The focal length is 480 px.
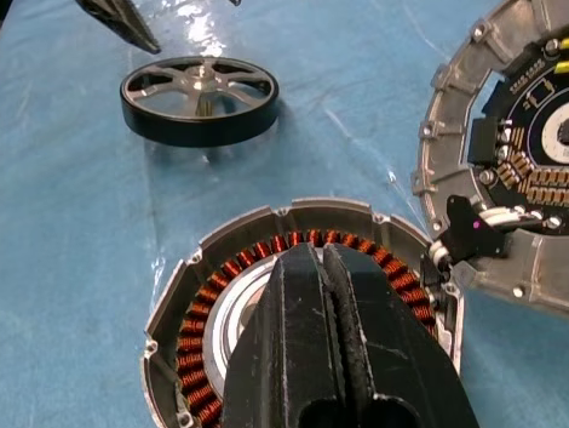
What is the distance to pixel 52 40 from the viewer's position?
0.406 m

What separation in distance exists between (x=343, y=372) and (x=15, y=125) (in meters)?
0.331

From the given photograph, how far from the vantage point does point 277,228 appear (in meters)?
0.175

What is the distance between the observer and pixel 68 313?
0.199 m

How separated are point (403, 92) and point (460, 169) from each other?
12.3cm

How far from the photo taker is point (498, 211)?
0.132 metres

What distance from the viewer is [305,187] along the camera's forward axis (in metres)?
0.222

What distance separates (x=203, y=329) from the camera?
15.2 centimetres

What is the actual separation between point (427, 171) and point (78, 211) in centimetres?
17.7

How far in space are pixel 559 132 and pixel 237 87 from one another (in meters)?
0.175

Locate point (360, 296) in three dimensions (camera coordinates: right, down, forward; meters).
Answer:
(0.012, 0.013, 0.074)

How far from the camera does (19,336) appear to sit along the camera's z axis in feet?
0.642

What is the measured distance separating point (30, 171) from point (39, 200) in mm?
32

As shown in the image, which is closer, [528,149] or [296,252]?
[296,252]

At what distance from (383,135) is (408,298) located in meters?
0.113

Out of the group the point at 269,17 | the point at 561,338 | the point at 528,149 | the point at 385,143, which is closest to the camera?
the point at 528,149

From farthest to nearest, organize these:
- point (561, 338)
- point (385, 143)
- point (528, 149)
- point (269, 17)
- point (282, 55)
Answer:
point (269, 17)
point (282, 55)
point (385, 143)
point (561, 338)
point (528, 149)

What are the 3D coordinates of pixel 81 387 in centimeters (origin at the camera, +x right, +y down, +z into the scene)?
(-7.5, 6.5, 17.4)

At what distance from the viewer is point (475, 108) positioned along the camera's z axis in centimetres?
15.0

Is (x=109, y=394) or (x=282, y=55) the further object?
(x=282, y=55)

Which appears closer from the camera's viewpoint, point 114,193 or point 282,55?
point 114,193

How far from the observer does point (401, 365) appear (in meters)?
0.063

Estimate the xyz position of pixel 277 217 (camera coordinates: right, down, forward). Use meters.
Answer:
(-0.002, 0.002, 0.173)
